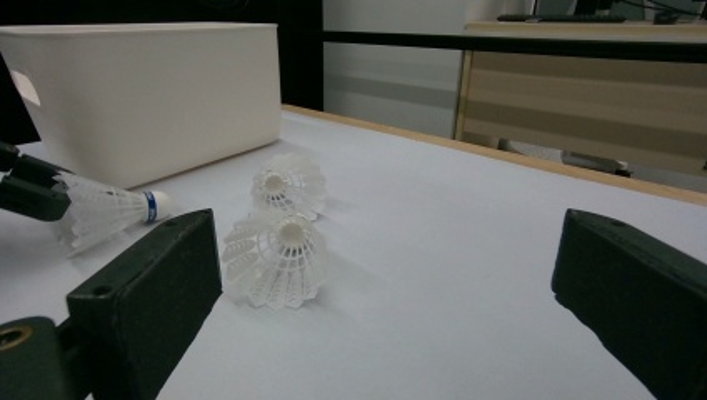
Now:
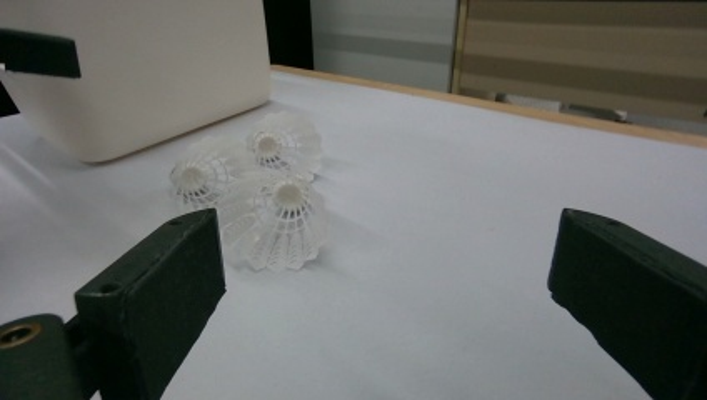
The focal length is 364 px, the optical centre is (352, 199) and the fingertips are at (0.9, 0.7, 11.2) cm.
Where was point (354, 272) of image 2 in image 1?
[352, 313]
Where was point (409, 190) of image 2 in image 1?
[409, 234]
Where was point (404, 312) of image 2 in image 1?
[399, 355]
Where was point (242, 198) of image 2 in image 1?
[246, 235]
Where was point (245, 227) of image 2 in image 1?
[248, 263]
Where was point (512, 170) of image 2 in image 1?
[511, 218]
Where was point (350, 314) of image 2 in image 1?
[346, 355]
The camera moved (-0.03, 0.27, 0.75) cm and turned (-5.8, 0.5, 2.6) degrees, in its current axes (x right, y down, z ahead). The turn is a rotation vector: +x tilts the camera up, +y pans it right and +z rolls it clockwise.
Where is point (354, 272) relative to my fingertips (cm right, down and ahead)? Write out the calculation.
Same point in image 1: (352, 313)
Lens distortion: small
Corrected for the turn = (352, 313) rotated by (5.8, -0.5, -2.6) degrees = (353, 274)
Disparity in y = 274 - 272 = 2 px, too small to triangulate
Estimated depth ≈ 21.4 cm
Right of the camera = (x - centre x) · depth / focal length = (354 - 352) · 21.4 / 364 = 0.1 cm
Down from the camera = (y - centre y) · depth / focal length = (272 - 199) · 21.4 / 364 = 4.3 cm
Offset = (right, down, depth) - fingertips = (0.1, 4.3, 21.4) - (0.9, 0.7, 11.2) = (-0.8, 3.6, 10.2) cm
Is that point where the fingertips would close? no
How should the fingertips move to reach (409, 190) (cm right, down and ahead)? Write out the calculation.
Same point in image 1: (409, 234)
Lens distortion: small
Corrected for the turn = (409, 234) rotated by (5.8, -0.5, -2.6) degrees = (406, 195)
Disparity in y = 195 - 190 = 5 px, too small to triangulate
Estimated depth ≈ 28.7 cm
Right of the camera = (x - centre x) · depth / focal length = (409 - 352) · 28.7 / 364 = 4.5 cm
Down from the camera = (y - centre y) · depth / focal length = (190 - 199) · 28.7 / 364 = -0.7 cm
Offset = (right, down, depth) - fingertips = (4.5, -0.7, 28.7) - (0.9, 0.7, 11.2) = (3.6, -1.4, 17.5) cm
Is that point where the fingertips would close? no
